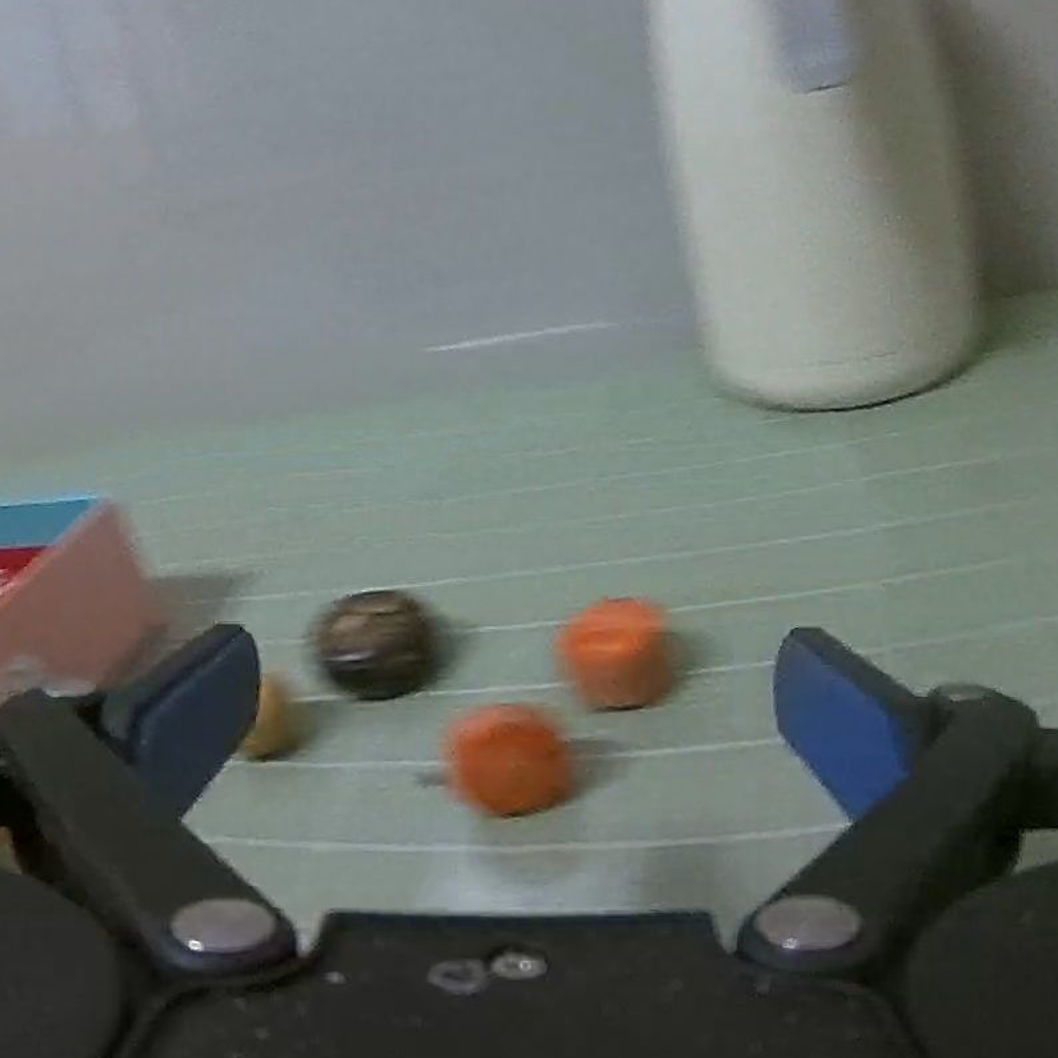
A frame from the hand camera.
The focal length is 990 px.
[request] What's smaller in real life, the dark brown round fruit seen at (379, 644) or the tall cream thermos jug?
[reply] dark brown round fruit
[request] For the dark brown round fruit seen at (379, 644) to reach the tall cream thermos jug, which vertical direction in the image does it need to move?
[reply] up
[request] Left or right: which way does the dark brown round fruit seen at (379, 644) travel to reach the tall cream thermos jug in this shot?
[reply] right
